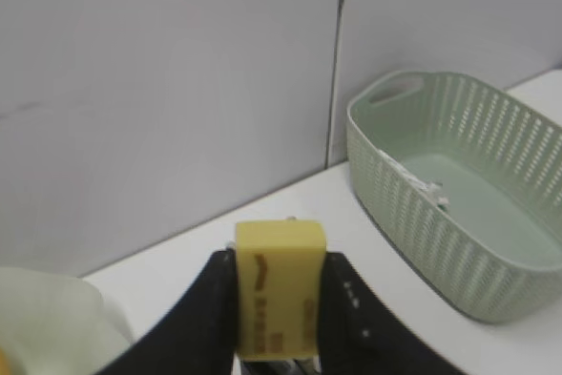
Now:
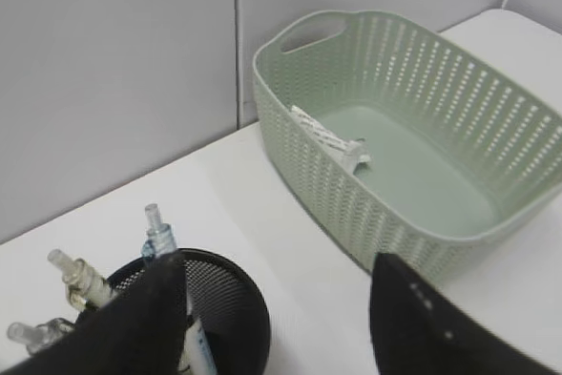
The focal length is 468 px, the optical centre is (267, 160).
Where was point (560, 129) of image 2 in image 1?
out of view
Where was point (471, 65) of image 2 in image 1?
[539, 121]
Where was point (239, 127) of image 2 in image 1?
[326, 166]
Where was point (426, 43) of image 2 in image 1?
[496, 100]
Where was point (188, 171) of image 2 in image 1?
[282, 202]
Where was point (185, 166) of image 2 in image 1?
[280, 198]
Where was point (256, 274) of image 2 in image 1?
hidden
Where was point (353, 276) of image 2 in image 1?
[432, 302]
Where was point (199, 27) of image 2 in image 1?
[306, 82]
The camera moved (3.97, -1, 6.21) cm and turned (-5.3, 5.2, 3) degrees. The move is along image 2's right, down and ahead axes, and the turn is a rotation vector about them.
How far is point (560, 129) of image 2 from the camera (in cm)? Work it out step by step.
Match in image 1: out of view, so can't triangulate
Estimated depth: about 30.5 cm
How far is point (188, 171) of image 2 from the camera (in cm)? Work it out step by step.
Match in image 1: (282, 202)
Lens distortion: small
With the camera's turn undone = (282, 202) rotated by (5.3, -5.2, -3) degrees = (241, 159)
Disparity in x = 241 - 188 = 53 px
Pixels from centre = 241 - 267 = -26 px
Depth = (focal length * move right - pixels from centre * move ahead) / disparity = (468 * 3.97 - (-26) * 6.21) / 53 = (1857.96 - (-161.46)) / 53 = 2019.42 / 53 = 38.1 cm
